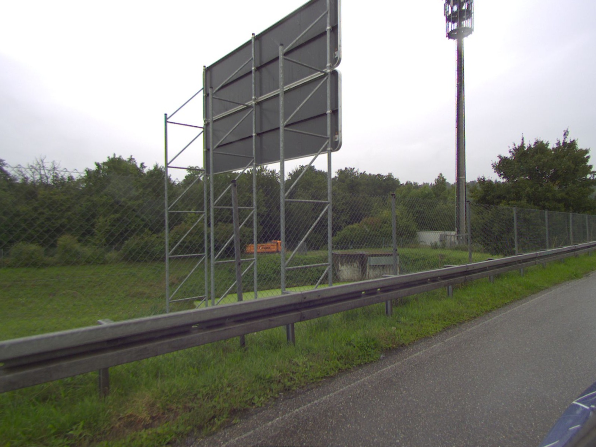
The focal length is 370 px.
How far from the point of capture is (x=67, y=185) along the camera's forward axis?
61.3 meters

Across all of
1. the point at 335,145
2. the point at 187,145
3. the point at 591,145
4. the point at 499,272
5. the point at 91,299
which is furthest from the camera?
the point at 91,299

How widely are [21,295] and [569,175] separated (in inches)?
1610

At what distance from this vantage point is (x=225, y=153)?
337 inches

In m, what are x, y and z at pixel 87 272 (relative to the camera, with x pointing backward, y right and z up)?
(-35.19, -20.38, -4.51)

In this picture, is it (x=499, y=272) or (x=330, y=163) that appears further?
(x=499, y=272)

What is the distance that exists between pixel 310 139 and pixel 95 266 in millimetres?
36863

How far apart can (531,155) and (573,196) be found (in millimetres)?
3373

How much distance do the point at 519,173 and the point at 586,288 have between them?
60.5 ft

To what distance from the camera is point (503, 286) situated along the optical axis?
7.85 meters

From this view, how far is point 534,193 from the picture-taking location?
75.5 ft

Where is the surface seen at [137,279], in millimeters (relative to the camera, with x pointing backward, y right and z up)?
(-36519, -16089, -5421)

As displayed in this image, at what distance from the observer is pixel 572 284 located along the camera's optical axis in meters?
8.63

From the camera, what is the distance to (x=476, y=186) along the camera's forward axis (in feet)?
89.9

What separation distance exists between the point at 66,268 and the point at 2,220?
20228 millimetres

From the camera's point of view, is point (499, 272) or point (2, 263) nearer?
point (499, 272)

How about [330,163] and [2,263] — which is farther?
[2,263]

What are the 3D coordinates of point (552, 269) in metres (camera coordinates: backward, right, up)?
(-10.36, 6.98, -1.21)

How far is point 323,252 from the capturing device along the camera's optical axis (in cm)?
5177

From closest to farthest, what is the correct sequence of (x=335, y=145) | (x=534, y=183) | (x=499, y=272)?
(x=335, y=145), (x=499, y=272), (x=534, y=183)

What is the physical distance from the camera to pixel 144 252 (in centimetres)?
4020

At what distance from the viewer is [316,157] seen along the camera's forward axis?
18.8 feet

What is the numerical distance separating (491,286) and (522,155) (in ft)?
67.3
